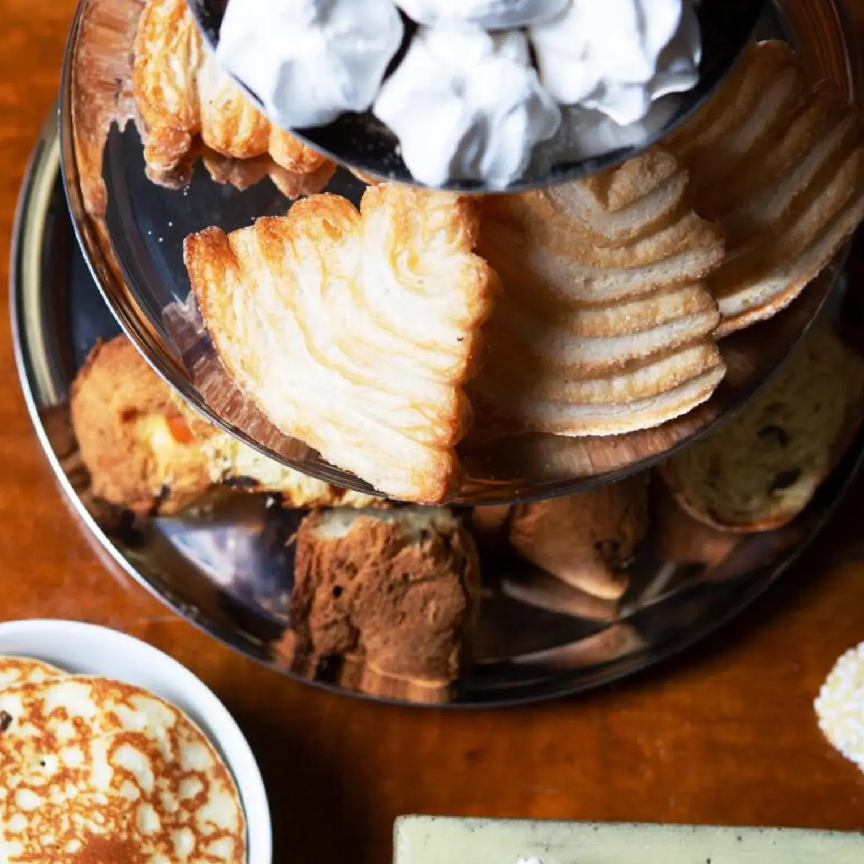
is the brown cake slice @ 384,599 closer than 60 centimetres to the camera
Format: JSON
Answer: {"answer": false}
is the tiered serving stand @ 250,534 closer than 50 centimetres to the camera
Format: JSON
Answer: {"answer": false}
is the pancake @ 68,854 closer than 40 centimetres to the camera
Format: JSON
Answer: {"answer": false}
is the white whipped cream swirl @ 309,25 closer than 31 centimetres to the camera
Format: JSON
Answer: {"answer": false}
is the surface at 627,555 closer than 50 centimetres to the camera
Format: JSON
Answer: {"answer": false}
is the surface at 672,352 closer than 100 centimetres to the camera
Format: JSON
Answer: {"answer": true}
